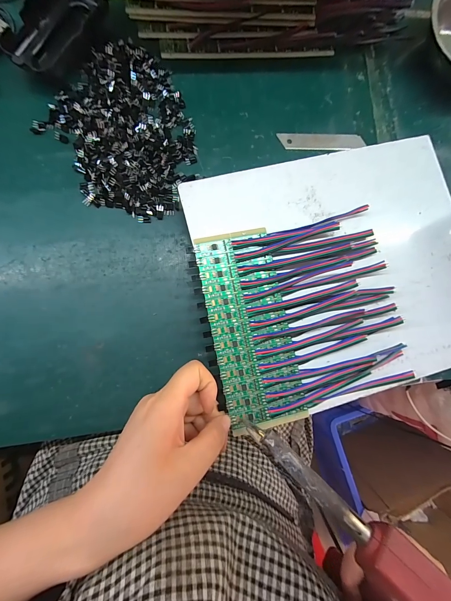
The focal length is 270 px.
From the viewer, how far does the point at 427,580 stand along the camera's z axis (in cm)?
14.9

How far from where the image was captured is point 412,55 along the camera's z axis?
12.29 inches

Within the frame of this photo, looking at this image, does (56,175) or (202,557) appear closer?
(202,557)

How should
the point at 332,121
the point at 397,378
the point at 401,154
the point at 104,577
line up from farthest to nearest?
the point at 332,121
the point at 401,154
the point at 397,378
the point at 104,577

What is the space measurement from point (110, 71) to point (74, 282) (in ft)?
0.70

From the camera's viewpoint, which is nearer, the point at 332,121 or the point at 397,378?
the point at 397,378

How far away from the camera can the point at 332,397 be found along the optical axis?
22.6cm

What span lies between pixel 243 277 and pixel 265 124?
181 millimetres

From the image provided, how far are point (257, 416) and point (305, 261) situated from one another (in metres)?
0.14

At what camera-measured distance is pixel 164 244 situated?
26.2cm

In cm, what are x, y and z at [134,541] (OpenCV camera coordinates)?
(-5.2, 13.7, 15.1)

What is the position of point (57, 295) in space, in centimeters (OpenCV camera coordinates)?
(-15.4, -0.4, 24.3)

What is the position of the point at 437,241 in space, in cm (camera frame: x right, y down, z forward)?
(20.3, -5.7, 25.4)

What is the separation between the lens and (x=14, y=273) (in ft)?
0.79

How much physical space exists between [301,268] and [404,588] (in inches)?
8.14

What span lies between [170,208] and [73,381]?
0.18 metres

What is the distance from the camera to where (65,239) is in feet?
0.82

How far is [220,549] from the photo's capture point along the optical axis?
0.17m

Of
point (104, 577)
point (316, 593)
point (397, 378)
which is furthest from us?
point (397, 378)

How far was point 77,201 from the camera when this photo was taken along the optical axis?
0.26 metres

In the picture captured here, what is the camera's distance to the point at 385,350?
9.24 inches

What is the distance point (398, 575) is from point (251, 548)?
0.294 feet

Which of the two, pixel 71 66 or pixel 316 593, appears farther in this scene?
pixel 71 66
